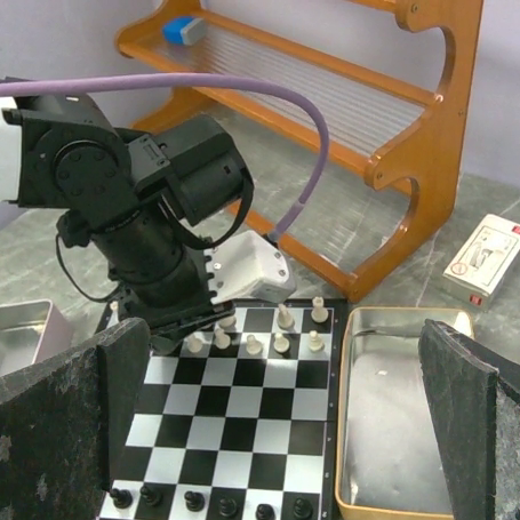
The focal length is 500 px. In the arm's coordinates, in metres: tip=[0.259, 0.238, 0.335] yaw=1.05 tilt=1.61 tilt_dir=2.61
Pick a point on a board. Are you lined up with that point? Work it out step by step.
Board: at (233, 423)
Spot straight below the gripper: below the image
Offset right in the image ≈ -0.096 m
Offset up in the image ≈ 0.120 m
Image right, in the arm's axes = (cos(yaw), sin(yaw)) = (cos(1.05), sin(1.05)) = (0.498, 0.867)
Image up, in the arm's axes = (-sin(yaw), cos(yaw)) = (-0.867, 0.498)
Move = offset right × image right + offset up × image up = -0.096 × (0.498, 0.867) + 0.120 × (-0.867, 0.498) = (-0.152, -0.023) m
New position = tip + move = (0.259, 0.238) + (-0.152, -0.023) = (0.107, 0.215) m
Length of the move = √((-0.152)² + (-0.023)²) = 0.154 m
Lined up (within 0.02 m)? 0.154 ≥ 0.02, so no
